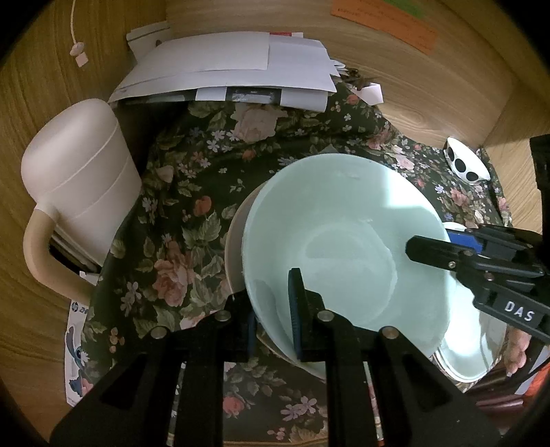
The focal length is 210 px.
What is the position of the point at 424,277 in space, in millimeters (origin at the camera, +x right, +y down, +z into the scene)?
(110, 41, 124)

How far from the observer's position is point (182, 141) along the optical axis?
8.19 inches

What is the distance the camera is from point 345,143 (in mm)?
301

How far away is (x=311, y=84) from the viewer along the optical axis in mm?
134

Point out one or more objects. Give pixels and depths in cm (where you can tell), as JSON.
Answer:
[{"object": "beige bowl", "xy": [235, 248], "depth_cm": 13.6}, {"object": "floral cloth", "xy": [193, 220], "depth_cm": 19.5}, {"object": "cream lidded jug", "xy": [76, 179]}, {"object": "pale green bowl", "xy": [344, 241], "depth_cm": 14.8}, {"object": "pale green plate", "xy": [474, 347]}]

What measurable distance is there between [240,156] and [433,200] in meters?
0.29

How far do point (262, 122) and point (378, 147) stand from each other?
23.1 centimetres

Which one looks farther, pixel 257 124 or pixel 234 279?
pixel 257 124

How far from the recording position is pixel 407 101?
12.30 inches

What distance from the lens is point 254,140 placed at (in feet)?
0.75

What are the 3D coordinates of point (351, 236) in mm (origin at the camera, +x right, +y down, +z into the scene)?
(57, 11, 151)

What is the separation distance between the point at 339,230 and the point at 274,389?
0.423 feet

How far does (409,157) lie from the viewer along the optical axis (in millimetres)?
332

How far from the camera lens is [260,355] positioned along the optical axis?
13.0cm

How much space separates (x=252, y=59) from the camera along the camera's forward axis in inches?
5.74

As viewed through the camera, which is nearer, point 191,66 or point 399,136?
point 191,66

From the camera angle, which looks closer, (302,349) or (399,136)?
(302,349)

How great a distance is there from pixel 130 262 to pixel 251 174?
0.16m
